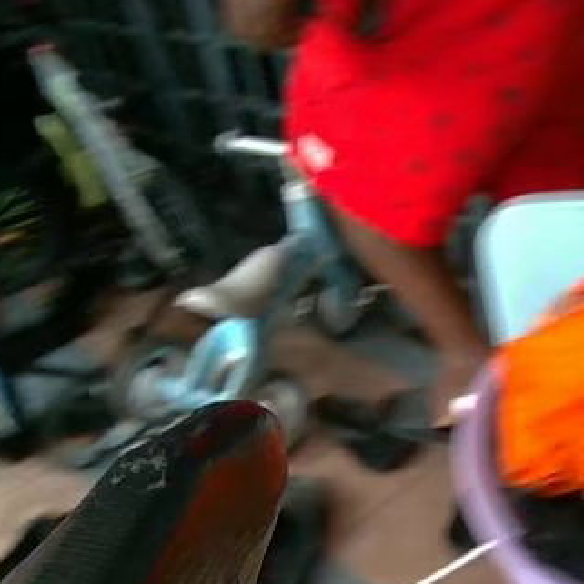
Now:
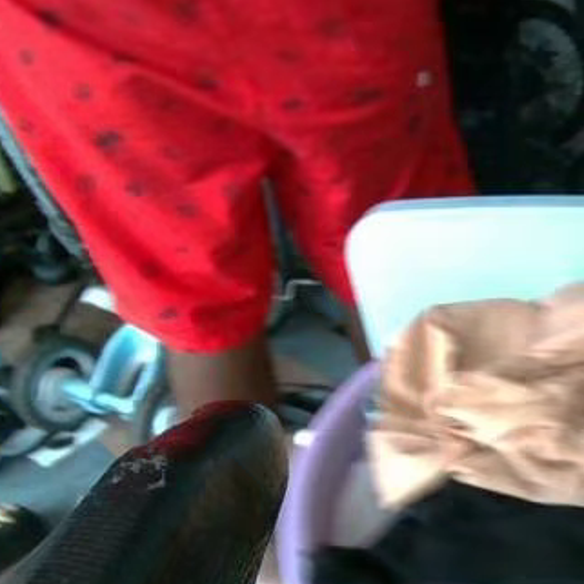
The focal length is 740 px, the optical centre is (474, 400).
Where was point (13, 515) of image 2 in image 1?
hidden
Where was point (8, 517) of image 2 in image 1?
hidden
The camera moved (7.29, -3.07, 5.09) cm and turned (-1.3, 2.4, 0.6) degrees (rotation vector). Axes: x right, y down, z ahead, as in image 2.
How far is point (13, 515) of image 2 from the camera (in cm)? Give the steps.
Same point in image 1: hidden, so can't triangulate
Depth by eye ~ 105.5 cm
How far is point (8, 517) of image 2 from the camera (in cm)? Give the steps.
Same point in image 1: hidden, so can't triangulate
Depth by eye ~ 104.8 cm
